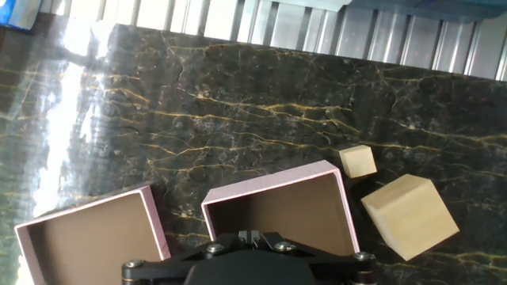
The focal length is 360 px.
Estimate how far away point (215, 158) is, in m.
0.434
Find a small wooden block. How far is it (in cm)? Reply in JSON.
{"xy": [405, 206], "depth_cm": 34.9}
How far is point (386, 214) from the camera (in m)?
0.350
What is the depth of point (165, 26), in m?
0.424
